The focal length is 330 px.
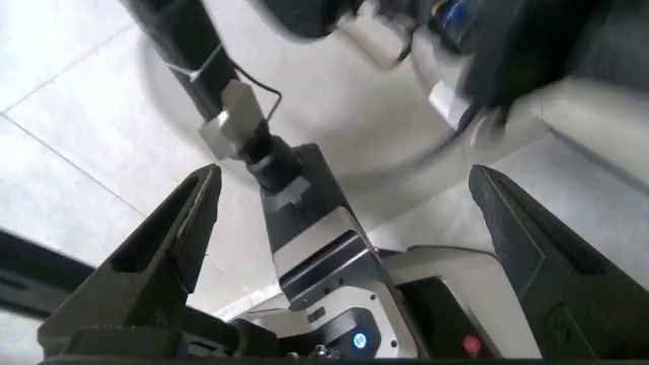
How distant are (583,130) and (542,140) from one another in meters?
0.161

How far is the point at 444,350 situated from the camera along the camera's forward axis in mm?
528

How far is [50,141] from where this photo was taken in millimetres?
673

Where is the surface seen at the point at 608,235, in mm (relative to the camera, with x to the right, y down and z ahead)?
(630, 118, 719)

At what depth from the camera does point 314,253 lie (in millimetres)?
474

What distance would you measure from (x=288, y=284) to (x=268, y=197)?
0.595ft

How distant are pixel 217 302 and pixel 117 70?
779mm

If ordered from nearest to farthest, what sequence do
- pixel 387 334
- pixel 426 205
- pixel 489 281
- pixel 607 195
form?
pixel 387 334, pixel 489 281, pixel 607 195, pixel 426 205

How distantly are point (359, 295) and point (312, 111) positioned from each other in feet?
1.632

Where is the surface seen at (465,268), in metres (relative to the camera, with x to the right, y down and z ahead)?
(0.255, 0.153, 0.585)

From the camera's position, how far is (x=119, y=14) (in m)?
0.561

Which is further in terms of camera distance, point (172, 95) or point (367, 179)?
point (367, 179)

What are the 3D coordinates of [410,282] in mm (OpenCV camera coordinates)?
(162, 185, 609)

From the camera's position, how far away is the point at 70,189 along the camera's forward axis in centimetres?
74.8

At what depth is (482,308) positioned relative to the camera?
0.540 metres

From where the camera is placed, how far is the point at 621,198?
29.57 inches

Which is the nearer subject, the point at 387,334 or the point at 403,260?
the point at 387,334

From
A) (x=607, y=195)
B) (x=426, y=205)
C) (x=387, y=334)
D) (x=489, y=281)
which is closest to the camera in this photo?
(x=387, y=334)

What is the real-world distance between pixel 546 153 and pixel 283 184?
0.758 meters

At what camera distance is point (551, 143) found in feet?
2.999

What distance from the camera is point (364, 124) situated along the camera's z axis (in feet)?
2.765

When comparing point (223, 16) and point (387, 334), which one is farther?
point (223, 16)

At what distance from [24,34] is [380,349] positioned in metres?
0.741
